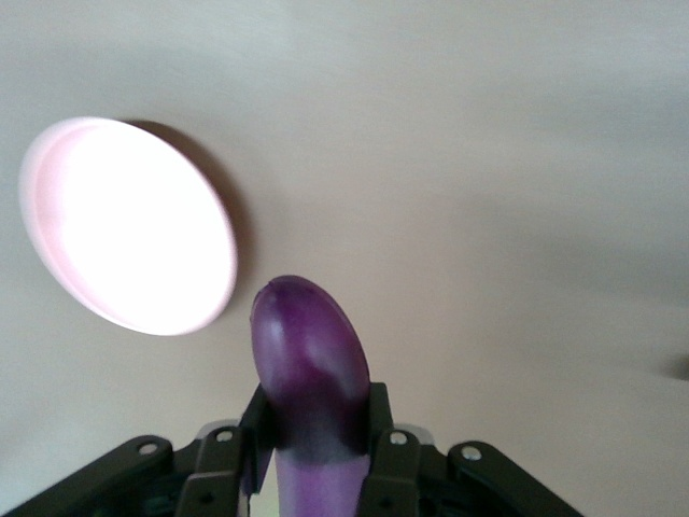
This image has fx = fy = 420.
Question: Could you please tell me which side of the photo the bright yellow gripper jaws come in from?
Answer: The bottom, but the jaws are black.

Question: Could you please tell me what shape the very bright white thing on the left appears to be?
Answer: It appears as a rounded oval.

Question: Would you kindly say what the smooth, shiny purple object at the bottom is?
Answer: It looks like an eggplant.

Question: Tell which is farther away: the spot at pixel (125,227) or the point at (78,499).
Answer: The spot at pixel (125,227)

Question: Please verify whether the lens is less than 78 millimeters from the eggplant at pixel (310,376). (Y/N)
Answer: N

